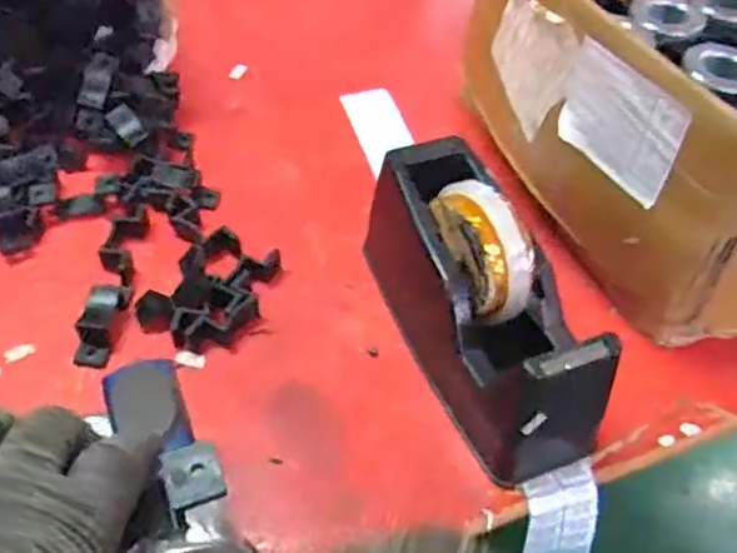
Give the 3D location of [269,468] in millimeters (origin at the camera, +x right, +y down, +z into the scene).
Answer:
(-57, 110, 426)

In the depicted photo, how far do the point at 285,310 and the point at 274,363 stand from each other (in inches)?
1.67

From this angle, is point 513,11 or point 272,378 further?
point 513,11

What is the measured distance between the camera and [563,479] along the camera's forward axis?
0.427 meters

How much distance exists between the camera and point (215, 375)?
1.532ft

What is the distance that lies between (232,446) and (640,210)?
281 mm

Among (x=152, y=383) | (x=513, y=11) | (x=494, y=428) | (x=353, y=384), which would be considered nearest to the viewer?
(x=152, y=383)

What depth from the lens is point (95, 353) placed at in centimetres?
47.4

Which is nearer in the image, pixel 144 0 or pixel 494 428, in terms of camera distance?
pixel 494 428

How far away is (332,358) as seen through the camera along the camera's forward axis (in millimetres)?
479

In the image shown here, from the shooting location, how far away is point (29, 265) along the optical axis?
1.735 feet

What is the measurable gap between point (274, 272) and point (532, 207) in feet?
0.650

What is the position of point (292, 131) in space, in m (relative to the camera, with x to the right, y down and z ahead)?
(-0.065, -0.122, 0.631)

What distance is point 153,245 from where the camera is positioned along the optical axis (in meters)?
0.543

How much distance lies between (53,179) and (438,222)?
0.304 metres

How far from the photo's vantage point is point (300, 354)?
481mm

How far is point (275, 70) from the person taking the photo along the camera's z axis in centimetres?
69.1

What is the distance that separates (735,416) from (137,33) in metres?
0.529

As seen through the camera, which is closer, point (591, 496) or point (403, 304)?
point (591, 496)

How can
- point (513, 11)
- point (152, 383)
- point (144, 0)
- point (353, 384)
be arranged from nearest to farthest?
1. point (152, 383)
2. point (353, 384)
3. point (513, 11)
4. point (144, 0)

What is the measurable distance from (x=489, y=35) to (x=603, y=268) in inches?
7.87

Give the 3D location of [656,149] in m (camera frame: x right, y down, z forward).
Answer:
(0.162, -0.072, 0.421)

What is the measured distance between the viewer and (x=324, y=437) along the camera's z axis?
0.442 metres
